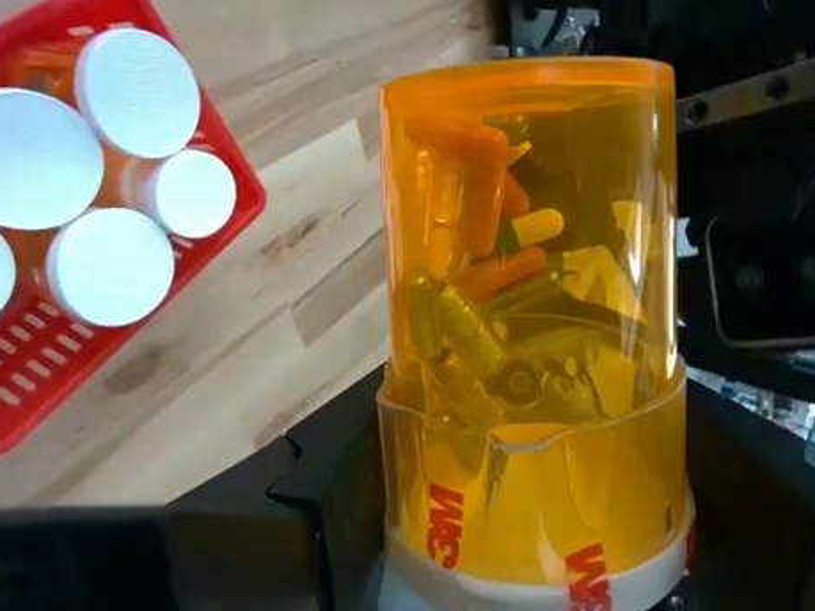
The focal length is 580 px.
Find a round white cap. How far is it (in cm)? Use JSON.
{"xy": [135, 84], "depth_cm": 20.8}
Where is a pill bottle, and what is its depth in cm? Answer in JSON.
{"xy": [180, 187], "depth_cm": 22.9}
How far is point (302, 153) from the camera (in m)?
0.369
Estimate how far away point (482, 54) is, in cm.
51.1
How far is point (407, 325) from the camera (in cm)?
7.8
